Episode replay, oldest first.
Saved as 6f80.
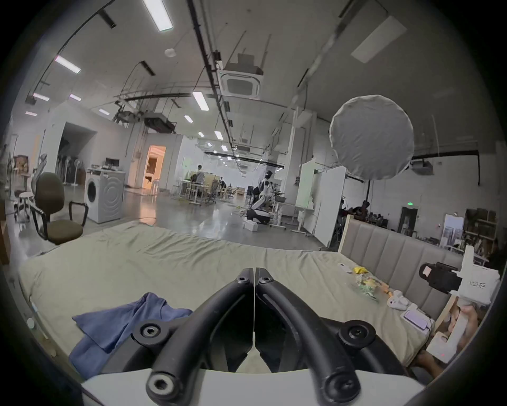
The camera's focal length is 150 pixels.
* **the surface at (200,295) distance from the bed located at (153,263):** 1.0 feet
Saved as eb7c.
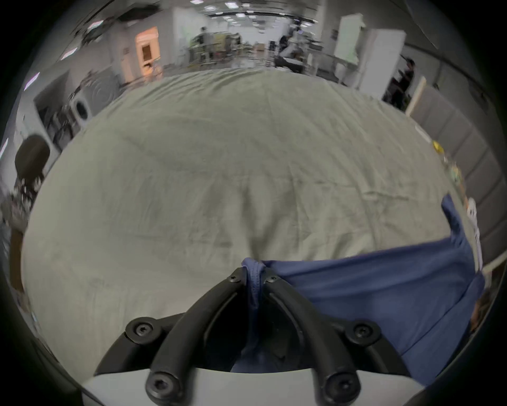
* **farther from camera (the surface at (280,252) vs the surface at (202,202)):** the surface at (202,202)
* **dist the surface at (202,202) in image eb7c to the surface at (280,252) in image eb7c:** 0.3 feet
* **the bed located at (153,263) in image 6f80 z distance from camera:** 2.0 feet
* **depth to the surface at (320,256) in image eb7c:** 0.4 feet
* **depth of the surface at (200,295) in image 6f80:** 1.6 feet
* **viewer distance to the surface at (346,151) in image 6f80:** 4.0 feet
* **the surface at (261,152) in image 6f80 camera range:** 26.5 feet
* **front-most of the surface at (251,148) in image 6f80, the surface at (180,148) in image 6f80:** the surface at (180,148) in image 6f80
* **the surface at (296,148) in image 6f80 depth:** 19.9 feet
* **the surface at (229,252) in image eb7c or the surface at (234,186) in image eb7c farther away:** the surface at (234,186) in image eb7c
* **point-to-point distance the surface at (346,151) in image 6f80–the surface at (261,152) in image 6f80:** 23.9 feet
